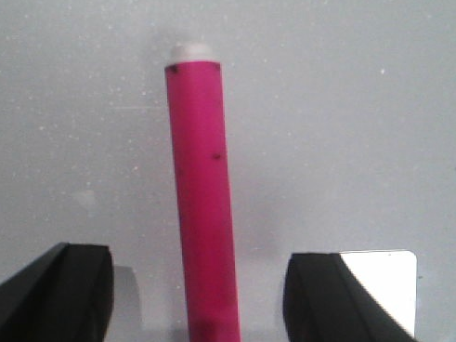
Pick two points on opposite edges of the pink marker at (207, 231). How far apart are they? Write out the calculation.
Physical size ≈ 1.4 cm
Edges: (181, 234), (231, 229)
Apparent size = √((231 − 181)² + (234 − 229)²) = 50 px
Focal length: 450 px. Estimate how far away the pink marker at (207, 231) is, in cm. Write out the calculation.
Distance from the camera = focal length × physical size ÷ apparent size = 450 × 1.4 ÷ 50 = 12.6 cm
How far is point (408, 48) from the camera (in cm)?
14.0
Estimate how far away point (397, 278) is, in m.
0.146
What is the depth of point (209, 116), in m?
0.124
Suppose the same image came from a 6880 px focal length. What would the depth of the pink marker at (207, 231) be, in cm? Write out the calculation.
Distance from the camera = focal length × physical size ÷ apparent size = 6880 × 1.4 ÷ 50 = 192.6 cm
